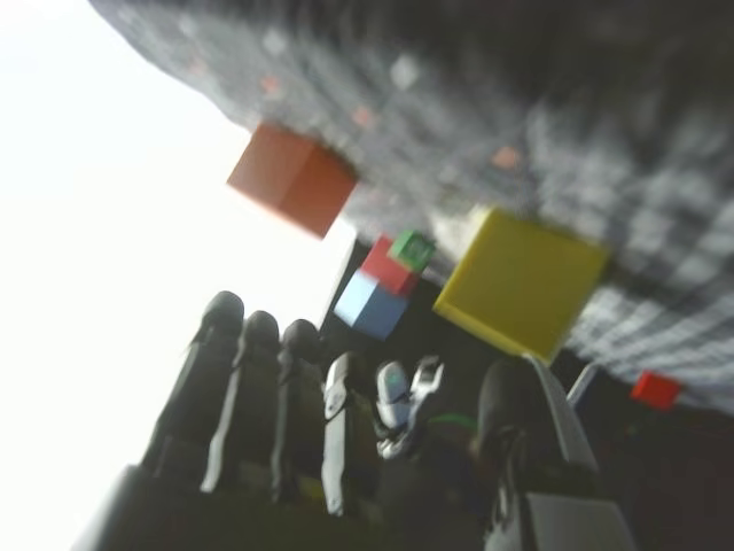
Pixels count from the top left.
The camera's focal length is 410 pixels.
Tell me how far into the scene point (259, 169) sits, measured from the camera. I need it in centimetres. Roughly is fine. 30 centimetres
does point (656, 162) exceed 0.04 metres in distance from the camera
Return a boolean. true
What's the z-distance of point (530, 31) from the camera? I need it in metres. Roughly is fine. 0.11 metres
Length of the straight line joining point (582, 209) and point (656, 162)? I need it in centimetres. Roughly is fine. 5 centimetres
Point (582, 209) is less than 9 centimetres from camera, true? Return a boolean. false
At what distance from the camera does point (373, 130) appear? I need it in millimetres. 211 millimetres
